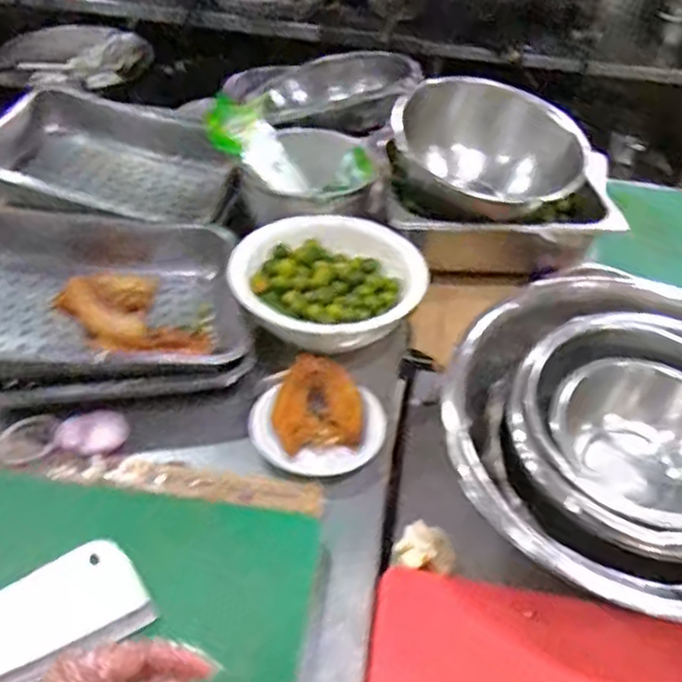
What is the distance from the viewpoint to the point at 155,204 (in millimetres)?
1111

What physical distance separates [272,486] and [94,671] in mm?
327

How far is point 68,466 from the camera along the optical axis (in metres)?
0.719

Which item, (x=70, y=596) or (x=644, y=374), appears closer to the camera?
(x=70, y=596)

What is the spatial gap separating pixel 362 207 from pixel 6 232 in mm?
466

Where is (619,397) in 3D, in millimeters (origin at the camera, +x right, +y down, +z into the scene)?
(271, 55, 687)

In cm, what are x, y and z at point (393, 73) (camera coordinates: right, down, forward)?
(8.9, -45.6, 120.6)

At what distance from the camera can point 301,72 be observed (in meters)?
1.345

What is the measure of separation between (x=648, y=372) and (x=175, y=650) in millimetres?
484

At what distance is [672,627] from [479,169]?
2.248 feet

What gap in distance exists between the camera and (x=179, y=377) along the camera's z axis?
759mm

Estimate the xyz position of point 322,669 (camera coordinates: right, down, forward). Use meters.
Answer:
(-0.015, 0.267, 0.577)

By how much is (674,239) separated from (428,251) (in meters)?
0.440

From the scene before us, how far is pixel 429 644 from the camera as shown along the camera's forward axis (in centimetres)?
60.4

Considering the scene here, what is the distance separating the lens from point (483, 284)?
1.006m

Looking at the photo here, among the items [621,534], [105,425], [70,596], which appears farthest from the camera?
[105,425]

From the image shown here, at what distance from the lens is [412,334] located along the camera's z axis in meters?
0.933

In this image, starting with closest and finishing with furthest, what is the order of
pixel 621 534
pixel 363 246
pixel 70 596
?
pixel 70 596 → pixel 621 534 → pixel 363 246

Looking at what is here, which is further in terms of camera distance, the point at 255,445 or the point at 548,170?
the point at 548,170

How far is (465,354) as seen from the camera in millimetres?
707

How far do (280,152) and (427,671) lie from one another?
2.386 ft

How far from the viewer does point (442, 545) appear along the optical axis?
65.6 cm

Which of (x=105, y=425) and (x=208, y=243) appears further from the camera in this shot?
(x=208, y=243)
